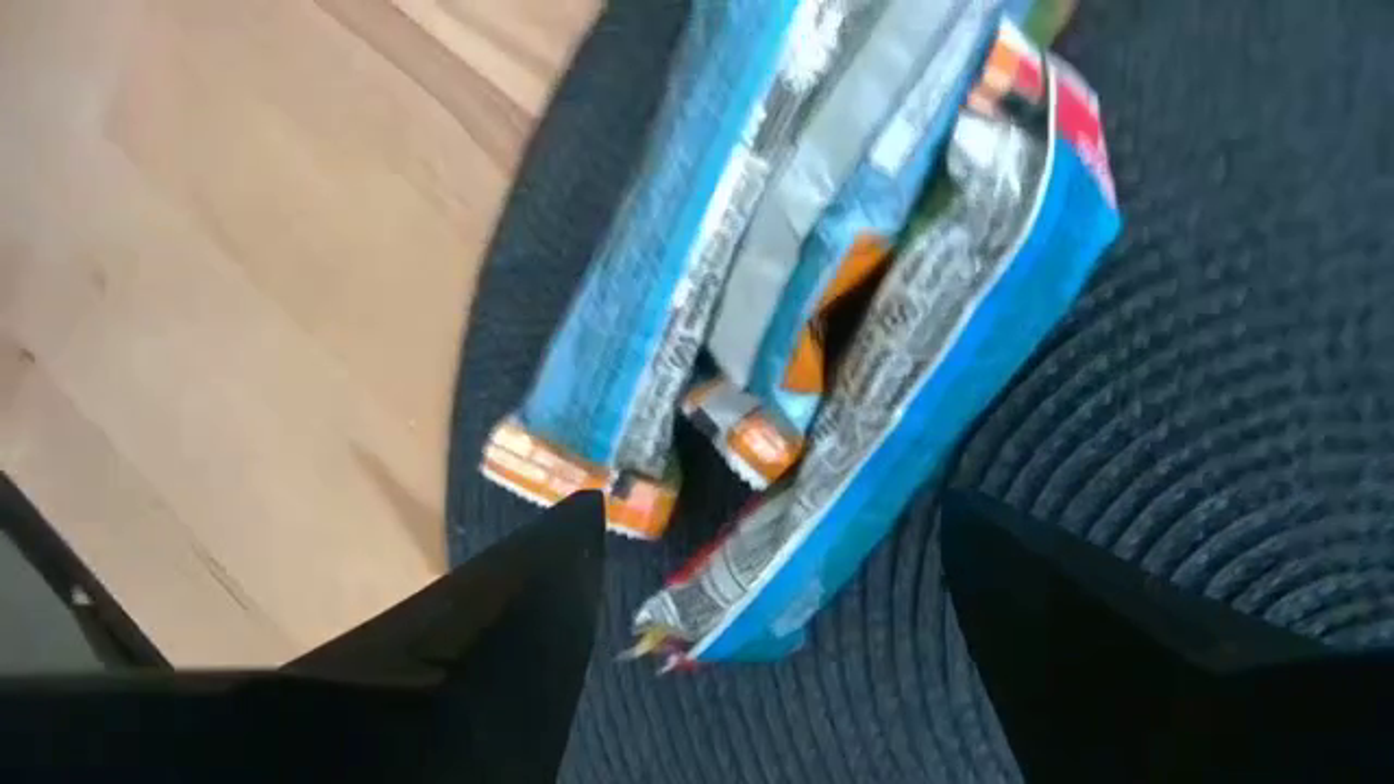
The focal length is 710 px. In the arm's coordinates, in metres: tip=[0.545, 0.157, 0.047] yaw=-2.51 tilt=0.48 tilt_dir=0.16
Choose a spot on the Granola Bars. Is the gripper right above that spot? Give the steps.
Granola Bars: at (876, 375)
Where the gripper would land: (805, 490)
Gap right in the image ≈ 0.011 m
Gap up in the image ≈ 0.020 m
Image right, in the arm's axes = (cos(yaw), sin(yaw)) = (cos(-2.51), sin(-2.51)) = (-0.807, -0.590)
Image up, in the arm's axes = (-sin(yaw), cos(yaw)) = (0.590, -0.807)
Move = gap right × image right + gap up × image up = 0.011 × (-0.807, -0.590) + 0.020 × (0.590, -0.807) = (0.003, -0.023) m
Goal = tip + move = (0.545, 0.157) + (0.003, -0.023) = (0.548, 0.134) m
Length of the move = √(0.003² + (-0.023)²) = 0.023 m
Lined up (within 0.02 m)? 0.023 ≥ 0.02, so no
